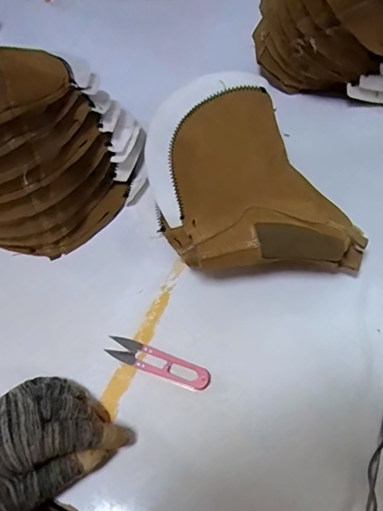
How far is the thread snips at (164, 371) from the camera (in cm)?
37.9
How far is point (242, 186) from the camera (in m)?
0.375
